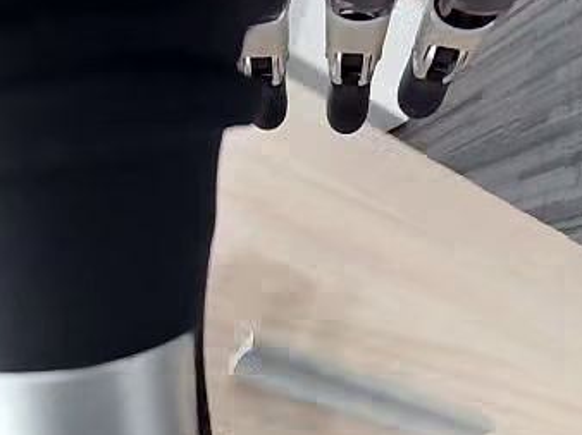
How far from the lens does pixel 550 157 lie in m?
1.037

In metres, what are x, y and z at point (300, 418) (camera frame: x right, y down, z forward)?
(0.003, 0.057, 0.143)

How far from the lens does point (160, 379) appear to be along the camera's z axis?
60 millimetres

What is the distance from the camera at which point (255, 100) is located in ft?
0.212

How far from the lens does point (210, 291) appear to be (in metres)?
0.156

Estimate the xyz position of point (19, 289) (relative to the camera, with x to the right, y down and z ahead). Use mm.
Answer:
(-29, 8, 53)

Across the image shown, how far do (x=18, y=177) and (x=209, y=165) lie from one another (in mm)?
20

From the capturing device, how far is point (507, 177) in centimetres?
111.9

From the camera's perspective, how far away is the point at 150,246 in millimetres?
56

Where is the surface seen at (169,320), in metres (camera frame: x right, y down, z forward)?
(-0.015, 0.012, 0.061)

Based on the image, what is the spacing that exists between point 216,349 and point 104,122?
0.345 ft

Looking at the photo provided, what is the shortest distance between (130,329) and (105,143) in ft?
0.069

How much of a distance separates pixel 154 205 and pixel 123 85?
0.041 ft

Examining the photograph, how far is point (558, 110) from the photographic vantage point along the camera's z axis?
3.508ft

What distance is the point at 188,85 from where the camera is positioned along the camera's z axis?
0.053 metres

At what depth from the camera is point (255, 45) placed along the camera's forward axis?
138mm
